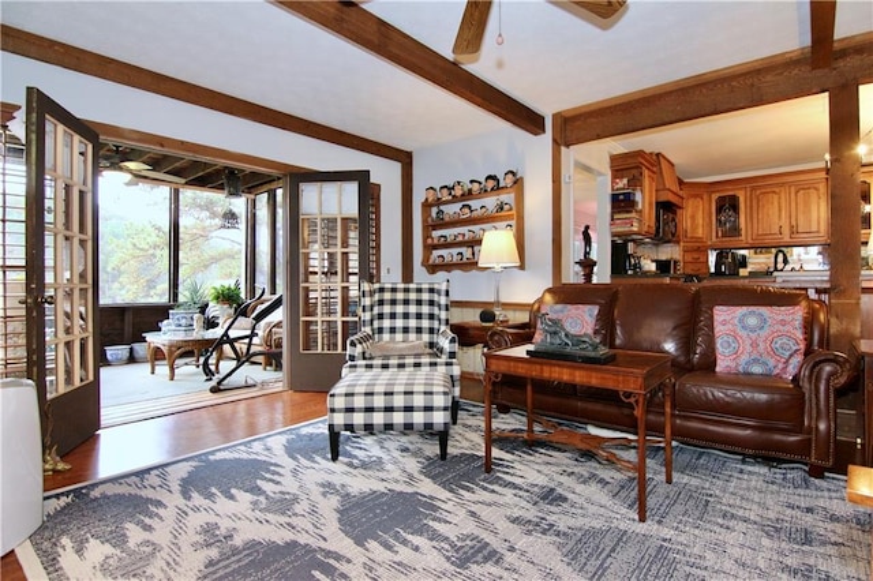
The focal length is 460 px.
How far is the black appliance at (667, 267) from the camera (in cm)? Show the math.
Endpoints: (652, 262), (679, 262)
Actual span ≈ 38.4 cm
Apparent span = 679 − 652 = 27 px
Depth = focal length × actual span / apparent span = 460 × 38.4 / 27 = 654.2 cm
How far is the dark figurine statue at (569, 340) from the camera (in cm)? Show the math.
Endpoints: (535, 346), (604, 348)
Actual span ≈ 34.9 cm
Apparent span = √((604 − 535)² + (348 − 346)²) = 69 px
Depth = focal length × actual span / apparent span = 460 × 34.9 / 69 = 232.7 cm
